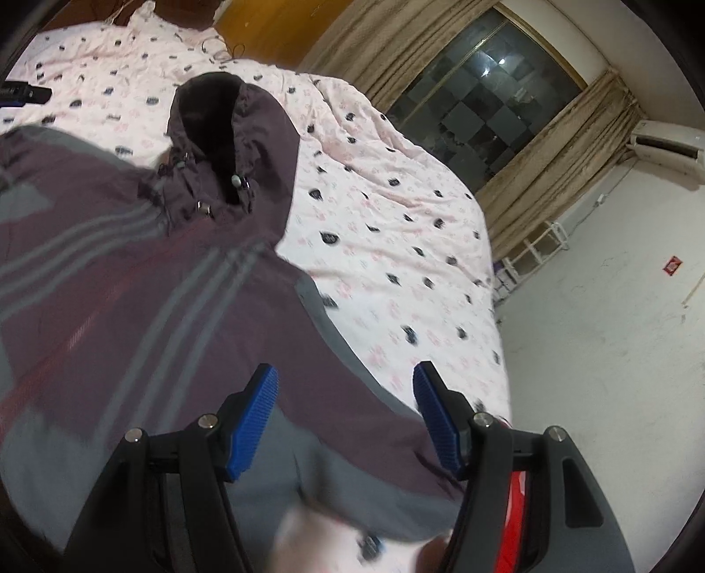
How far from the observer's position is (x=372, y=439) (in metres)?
0.219

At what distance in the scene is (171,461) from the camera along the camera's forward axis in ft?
0.181

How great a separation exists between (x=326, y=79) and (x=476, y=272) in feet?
2.698

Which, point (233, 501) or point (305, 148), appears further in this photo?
point (305, 148)

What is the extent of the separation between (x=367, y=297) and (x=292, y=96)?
0.706 meters

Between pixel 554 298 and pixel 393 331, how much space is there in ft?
5.191

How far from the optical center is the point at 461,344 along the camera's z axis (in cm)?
45.9

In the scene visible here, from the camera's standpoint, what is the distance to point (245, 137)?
10.40 inches

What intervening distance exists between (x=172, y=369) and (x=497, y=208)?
2138 mm

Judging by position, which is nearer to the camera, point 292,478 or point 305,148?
point 292,478

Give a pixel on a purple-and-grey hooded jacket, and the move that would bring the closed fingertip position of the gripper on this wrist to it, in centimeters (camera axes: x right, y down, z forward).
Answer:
(132,287), offset (-16.8, -4.3, 3.5)

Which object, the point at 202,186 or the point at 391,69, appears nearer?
the point at 202,186

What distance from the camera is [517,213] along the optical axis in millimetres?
1652

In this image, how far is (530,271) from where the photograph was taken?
1.691 m

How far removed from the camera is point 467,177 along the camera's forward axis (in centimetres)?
179.5

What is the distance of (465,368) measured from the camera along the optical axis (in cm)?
42.0

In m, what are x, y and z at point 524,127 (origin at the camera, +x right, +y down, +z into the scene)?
(1.355, -1.270, 1.403)

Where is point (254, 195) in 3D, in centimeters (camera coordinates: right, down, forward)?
(-10.5, -11.6, 28.6)

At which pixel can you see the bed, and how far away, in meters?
[397, 221], 0.624 meters
